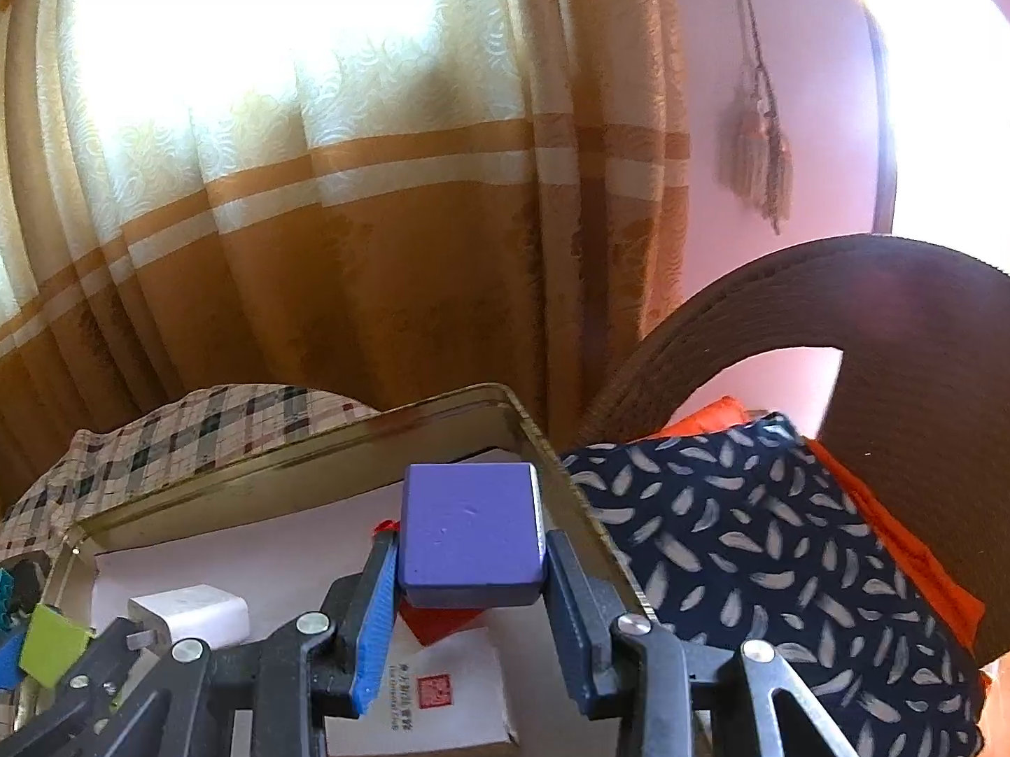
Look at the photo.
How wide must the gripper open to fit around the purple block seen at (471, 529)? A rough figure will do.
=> It's about 4 centimetres across.
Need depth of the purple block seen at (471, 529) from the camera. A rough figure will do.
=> 11 centimetres or so.
